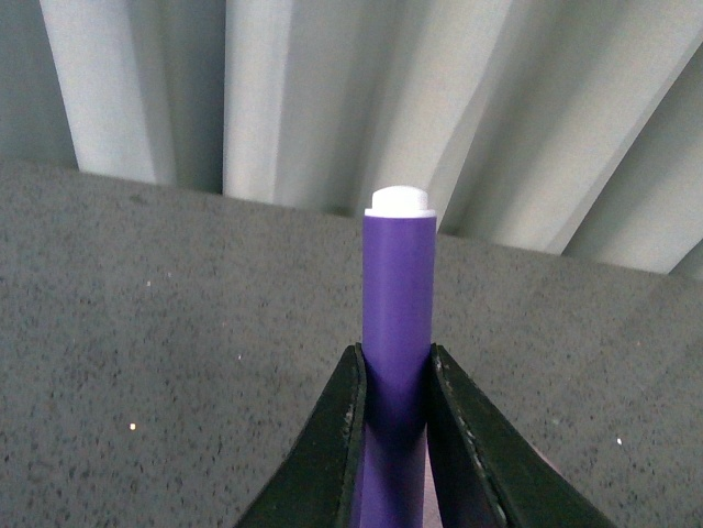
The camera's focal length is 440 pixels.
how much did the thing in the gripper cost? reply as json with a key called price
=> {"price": "can't tell from the photo"}
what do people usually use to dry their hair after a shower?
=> a towel or hair dryer
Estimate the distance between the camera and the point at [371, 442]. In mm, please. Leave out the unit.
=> 93
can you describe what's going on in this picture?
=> a dark gripper is holding a purple, marker-like stick with a white tip upright. behind it is a speckled grey surface, with pale folded curtains at the back.
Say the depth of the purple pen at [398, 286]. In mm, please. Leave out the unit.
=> 86
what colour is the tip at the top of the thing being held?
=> the tip is white.
